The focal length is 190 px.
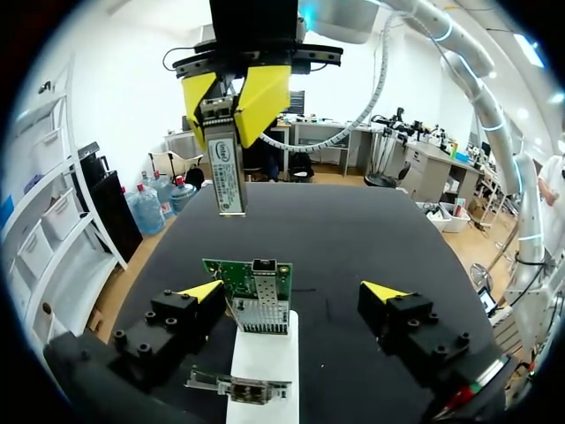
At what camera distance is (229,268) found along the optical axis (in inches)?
5.02

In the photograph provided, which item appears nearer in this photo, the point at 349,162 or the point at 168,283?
the point at 168,283

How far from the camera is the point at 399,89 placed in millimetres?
2010

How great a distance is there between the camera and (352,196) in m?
0.514

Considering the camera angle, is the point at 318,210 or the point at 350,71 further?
the point at 350,71

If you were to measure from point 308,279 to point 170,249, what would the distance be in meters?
0.283

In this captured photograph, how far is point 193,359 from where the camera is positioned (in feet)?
0.534

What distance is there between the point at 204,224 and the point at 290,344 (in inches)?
12.46

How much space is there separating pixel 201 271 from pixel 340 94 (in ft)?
9.409

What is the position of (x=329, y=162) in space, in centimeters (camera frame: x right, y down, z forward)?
(61.1, -84.3, 283.3)

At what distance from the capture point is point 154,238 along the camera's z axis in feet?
4.488

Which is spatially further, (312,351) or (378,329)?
(312,351)

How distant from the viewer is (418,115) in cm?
215.1

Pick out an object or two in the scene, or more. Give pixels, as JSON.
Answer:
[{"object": "silver optical module", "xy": [226, 172]}]

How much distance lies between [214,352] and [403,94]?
131.25 inches

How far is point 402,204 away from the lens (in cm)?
48.9

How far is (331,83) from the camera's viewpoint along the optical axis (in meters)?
2.171

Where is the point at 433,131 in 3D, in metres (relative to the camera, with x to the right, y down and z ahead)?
(2.067, -1.237, 1.908)
